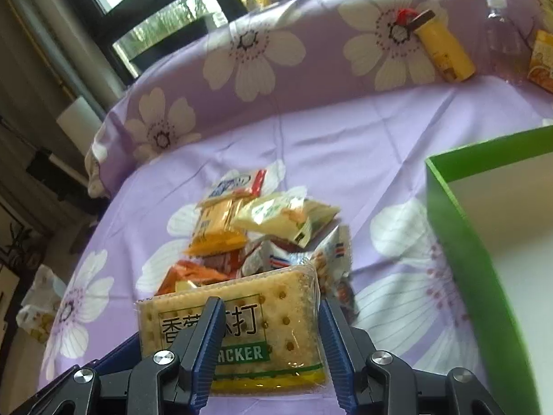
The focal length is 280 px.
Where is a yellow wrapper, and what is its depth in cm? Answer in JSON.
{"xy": [292, 218], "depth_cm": 26.1}
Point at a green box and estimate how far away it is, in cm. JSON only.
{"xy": [509, 203], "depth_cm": 19.8}
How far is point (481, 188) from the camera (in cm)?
20.2
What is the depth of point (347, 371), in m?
0.072
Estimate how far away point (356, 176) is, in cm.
31.5
